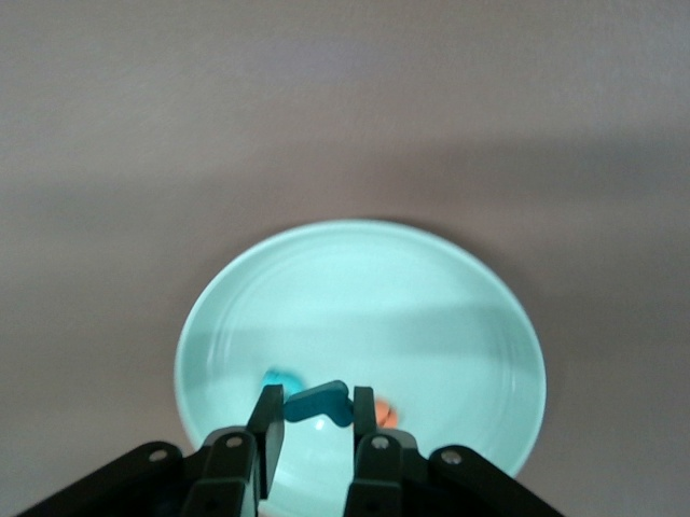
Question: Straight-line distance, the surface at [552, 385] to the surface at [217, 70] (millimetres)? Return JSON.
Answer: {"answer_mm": 249}

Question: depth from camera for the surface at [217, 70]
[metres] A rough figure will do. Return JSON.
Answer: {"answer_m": 0.20}

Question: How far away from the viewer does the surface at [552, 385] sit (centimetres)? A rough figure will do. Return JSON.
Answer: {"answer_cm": 24}

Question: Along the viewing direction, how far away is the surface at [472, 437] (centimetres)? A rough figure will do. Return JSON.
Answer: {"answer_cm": 24}

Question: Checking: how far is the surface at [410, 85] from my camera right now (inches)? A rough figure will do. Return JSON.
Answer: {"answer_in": 8}

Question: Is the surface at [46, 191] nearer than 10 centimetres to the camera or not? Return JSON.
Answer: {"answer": false}

